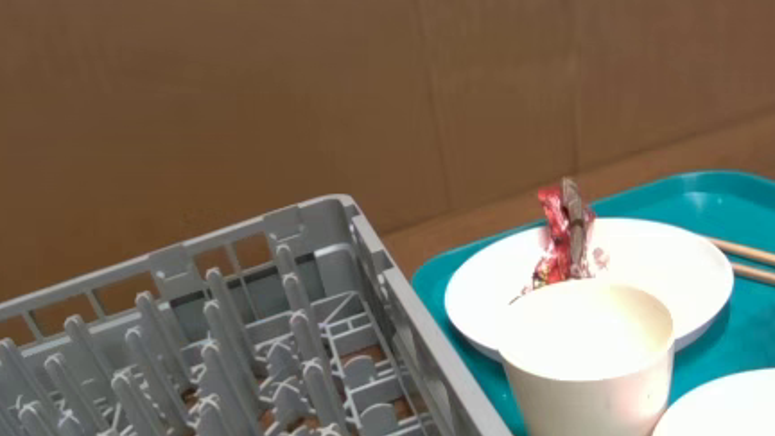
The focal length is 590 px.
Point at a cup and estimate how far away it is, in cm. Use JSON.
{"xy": [589, 338], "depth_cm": 28.1}
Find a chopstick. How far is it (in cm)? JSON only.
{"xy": [752, 273], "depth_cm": 38.5}
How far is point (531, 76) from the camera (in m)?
0.576
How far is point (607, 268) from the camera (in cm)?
42.9
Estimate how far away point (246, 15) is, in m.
0.509
